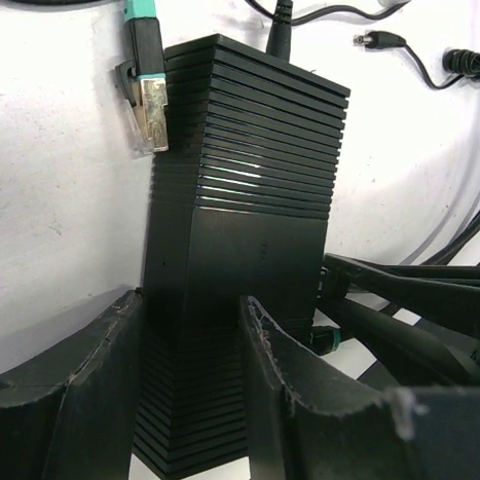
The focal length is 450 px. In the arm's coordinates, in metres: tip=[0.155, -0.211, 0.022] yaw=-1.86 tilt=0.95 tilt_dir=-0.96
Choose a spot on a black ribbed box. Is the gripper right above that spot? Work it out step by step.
Black ribbed box: at (244, 174)
Where the gripper would land: (191, 302)
Gap right in the image ≈ 0.013 m
Gap up in the image ≈ 0.043 m
Image right, in the arm's axes = (cos(yaw), sin(yaw)) = (cos(-1.86), sin(-1.86)) = (-0.285, -0.958)
Image up, in the arm's axes = (-sin(yaw), cos(yaw)) = (0.958, -0.285)
Move = gap right * image right + gap up * image up = 0.013 * (-0.285, -0.958) + 0.043 * (0.958, -0.285) = (0.037, -0.025) m
New position = tip + move = (0.155, -0.211) + (0.037, -0.025) = (0.192, -0.236) m
Length of the move = sqrt(0.037^2 + (-0.025)^2) = 0.045 m
Lined up (within 0.02 m)? 0.045 >= 0.02, so no
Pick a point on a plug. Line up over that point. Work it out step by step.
Plug: at (380, 40)
Where the gripper would land: (191, 302)
Gap right in the image ≈ 0.124 m
Gap up in the image ≈ 0.106 m
Image right, in the arm's axes = (cos(yaw), sin(yaw)) = (cos(-1.86), sin(-1.86)) = (-0.285, -0.958)
Image up, in the arm's axes = (-sin(yaw), cos(yaw)) = (0.958, -0.285)
Move = gap right * image right + gap up * image up = 0.124 * (-0.285, -0.958) + 0.106 * (0.958, -0.285) = (0.066, -0.149) m
New position = tip + move = (0.155, -0.211) + (0.066, -0.149) = (0.221, -0.360) m
Length of the move = sqrt(0.066^2 + (-0.149)^2) = 0.163 m
Already lined up (within 0.02 m)? 0.163 >= 0.02, so no
